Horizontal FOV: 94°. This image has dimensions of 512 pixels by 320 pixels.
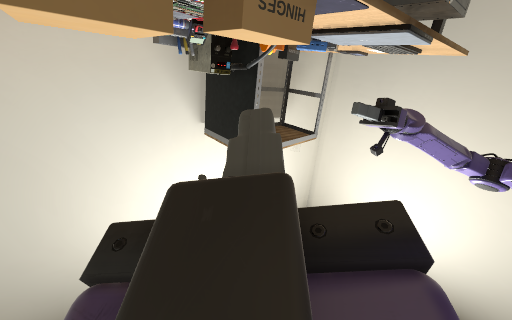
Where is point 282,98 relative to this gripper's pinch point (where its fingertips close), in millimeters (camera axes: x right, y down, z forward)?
(214, -481, 1791)

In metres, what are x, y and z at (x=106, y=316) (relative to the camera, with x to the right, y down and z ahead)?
(-0.036, 0.038, 0.058)

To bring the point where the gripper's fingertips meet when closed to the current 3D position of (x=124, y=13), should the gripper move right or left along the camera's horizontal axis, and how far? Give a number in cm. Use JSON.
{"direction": "left", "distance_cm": 13.0}

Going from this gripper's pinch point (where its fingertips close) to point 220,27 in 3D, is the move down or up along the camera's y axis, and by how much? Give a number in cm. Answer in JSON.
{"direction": "up", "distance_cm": 21.1}

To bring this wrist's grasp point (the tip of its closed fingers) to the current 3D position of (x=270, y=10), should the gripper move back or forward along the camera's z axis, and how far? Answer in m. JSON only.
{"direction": "forward", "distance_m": 0.240}

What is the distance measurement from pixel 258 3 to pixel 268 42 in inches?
5.53

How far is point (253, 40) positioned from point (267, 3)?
124 millimetres

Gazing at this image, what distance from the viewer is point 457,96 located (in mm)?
1586

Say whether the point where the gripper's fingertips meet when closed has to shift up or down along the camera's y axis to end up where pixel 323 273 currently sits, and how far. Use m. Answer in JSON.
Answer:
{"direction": "down", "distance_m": 0.050}

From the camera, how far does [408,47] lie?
0.926 metres

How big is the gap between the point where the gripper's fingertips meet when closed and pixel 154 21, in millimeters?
189

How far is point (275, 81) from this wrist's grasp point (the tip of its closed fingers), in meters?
1.787

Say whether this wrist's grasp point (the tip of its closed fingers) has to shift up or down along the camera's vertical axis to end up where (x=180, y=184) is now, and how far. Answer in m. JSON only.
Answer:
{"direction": "down", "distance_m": 0.028}

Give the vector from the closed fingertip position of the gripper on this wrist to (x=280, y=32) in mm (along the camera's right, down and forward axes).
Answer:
(42, -205, 268)

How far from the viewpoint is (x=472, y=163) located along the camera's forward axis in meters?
0.695

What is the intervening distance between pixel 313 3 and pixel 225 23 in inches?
7.01

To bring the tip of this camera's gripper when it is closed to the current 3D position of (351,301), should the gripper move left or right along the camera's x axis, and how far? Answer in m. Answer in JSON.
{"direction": "right", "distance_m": 0.019}

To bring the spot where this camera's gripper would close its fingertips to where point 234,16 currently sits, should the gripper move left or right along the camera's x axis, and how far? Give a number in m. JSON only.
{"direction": "left", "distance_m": 0.037}

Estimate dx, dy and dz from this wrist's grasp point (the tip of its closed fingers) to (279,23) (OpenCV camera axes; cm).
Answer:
(3.9, -21.7, 26.0)

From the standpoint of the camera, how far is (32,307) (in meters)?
1.292
